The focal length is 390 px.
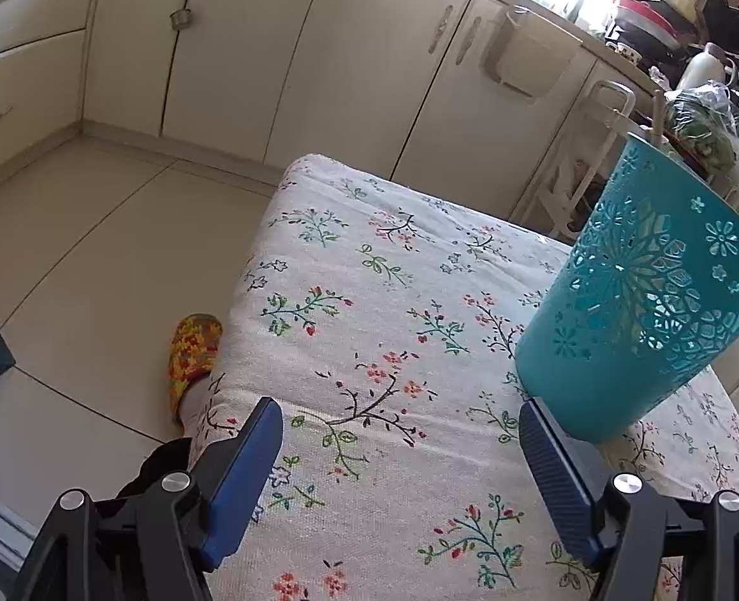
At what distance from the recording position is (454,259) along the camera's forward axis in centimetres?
30.7

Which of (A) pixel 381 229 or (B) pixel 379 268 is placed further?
(A) pixel 381 229

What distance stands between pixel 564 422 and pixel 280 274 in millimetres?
189

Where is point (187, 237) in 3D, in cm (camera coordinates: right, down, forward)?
(-43.9, -15.1, 86.8)

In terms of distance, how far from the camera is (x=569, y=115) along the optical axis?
2.910ft

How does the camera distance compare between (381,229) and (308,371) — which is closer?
(308,371)

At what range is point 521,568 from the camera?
0.134 metres

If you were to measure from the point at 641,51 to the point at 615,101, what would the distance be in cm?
63.6

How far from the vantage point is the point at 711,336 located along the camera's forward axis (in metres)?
0.136

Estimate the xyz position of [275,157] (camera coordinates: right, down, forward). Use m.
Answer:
(-0.281, -0.416, 1.078)

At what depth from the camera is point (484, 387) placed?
0.214 meters

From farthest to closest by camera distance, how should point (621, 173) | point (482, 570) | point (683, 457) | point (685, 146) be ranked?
point (685, 146), point (683, 457), point (621, 173), point (482, 570)

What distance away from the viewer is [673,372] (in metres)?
0.156

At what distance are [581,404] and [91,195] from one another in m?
1.156

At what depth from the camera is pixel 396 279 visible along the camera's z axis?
0.855 feet

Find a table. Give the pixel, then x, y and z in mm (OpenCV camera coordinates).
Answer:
(338, 525), at (-13, 85, 131)

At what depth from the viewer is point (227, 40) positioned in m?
0.849

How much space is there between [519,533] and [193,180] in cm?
117.3
